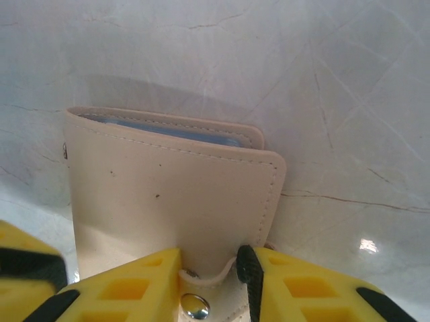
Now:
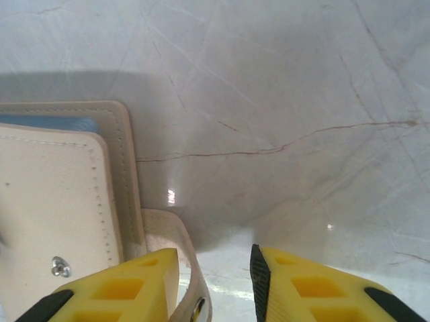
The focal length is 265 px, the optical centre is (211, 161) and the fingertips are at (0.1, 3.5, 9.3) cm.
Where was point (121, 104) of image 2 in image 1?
[260, 132]
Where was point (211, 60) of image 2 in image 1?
[381, 104]
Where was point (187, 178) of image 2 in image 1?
[312, 217]
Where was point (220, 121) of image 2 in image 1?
[371, 168]
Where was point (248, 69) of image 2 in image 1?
[428, 119]
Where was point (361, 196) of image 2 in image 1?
out of view
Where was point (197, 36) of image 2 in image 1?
[371, 75]
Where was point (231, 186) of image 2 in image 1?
[363, 236]
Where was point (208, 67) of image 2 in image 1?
[374, 110]
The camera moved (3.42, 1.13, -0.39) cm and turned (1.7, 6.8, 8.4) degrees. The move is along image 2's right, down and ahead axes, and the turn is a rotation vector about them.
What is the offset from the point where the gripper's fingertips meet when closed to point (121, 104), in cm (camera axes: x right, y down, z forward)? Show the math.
Match in image 1: (260, 132)
Lens distortion: small
Without the rotation = (260, 132) rotated by (-1.7, -6.8, -8.4) degrees = (224, 136)
Shift in x = 224 - 121 = 103 px
Pixels from centre = 224 - 211 = 13 px
Depth = (focal length · move right - pixels from centre · move ahead) / shift = (265 · 3.42 - 13 · (-0.39)) / 103 = (906.3 - (-5.07)) / 103 = 911.37 / 103 = 8.8 cm
Right of the camera = (x - centre x) · depth / focal length = (121 - 211) · 8.8 / 265 = -3.0 cm
Down from the camera = (y - centre y) · depth / focal length = (104 - 161) · 8.8 / 265 = -1.9 cm
Offset = (right, down, depth) - fingertips = (-3.0, -1.9, 8.8) - (0.1, 3.5, 9.3) = (-3.1, -5.4, -0.5) cm
Between the fingers? no
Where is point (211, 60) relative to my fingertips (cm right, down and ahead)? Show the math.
Match in image 1: (381, 104)
Lens distortion: small
Without the rotation = (381, 104) rotated by (-1.7, -6.8, -8.4) degrees = (330, 95)
Shift in x = 330 - 211 = 119 px
Pixels from centre = 330 - 211 = 119 px
Depth = (focal length · move right - pixels from centre · move ahead) / shift = (265 · 3.42 - 119 · (-0.39)) / 119 = (906.3 - (-46.41)) / 119 = 952.71 / 119 = 8.0 cm
Right of the camera = (x - centre x) · depth / focal length = (211 - 211) · 8.0 / 265 = 0.0 cm
Down from the camera = (y - centre y) · depth / focal length = (60 - 161) · 8.0 / 265 = -3.0 cm
Offset = (right, down, depth) - fingertips = (0.0, -3.0, 8.0) - (0.1, 3.5, 9.3) = (-0.1, -6.5, -1.3) cm
Between the fingers? no
